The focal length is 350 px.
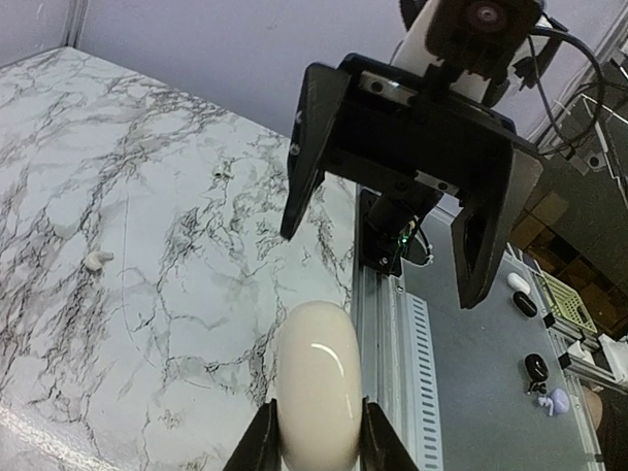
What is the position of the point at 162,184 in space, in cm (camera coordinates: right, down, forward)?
(-18.9, -6.3, 40.3)

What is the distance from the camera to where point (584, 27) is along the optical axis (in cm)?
45.7

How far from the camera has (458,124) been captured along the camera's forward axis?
0.153 metres

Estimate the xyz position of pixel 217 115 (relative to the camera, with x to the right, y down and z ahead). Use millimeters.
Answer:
(-176, -217, 592)

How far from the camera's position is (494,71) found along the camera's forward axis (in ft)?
0.414

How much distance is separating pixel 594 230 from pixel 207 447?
11.588 ft

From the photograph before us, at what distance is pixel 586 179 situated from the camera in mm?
2260

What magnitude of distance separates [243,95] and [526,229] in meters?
2.813

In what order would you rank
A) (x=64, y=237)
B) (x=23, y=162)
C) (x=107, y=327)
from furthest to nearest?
(x=23, y=162)
(x=64, y=237)
(x=107, y=327)

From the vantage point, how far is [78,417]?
190 mm

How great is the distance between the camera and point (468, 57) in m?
0.124

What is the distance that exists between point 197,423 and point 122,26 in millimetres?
761

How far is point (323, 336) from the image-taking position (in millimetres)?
88

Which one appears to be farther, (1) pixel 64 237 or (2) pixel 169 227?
(2) pixel 169 227

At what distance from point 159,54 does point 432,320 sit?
71.8 cm

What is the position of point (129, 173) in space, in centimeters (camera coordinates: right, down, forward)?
(-23.0, -7.7, 38.8)

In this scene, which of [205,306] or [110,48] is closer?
[205,306]

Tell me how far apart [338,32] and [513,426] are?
2.303ft

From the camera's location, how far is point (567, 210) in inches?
96.81

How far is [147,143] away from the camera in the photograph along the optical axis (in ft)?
1.460

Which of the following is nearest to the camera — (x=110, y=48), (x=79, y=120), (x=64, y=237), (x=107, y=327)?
(x=107, y=327)

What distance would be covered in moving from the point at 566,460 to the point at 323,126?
0.603 m

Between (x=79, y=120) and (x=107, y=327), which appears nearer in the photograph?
(x=107, y=327)
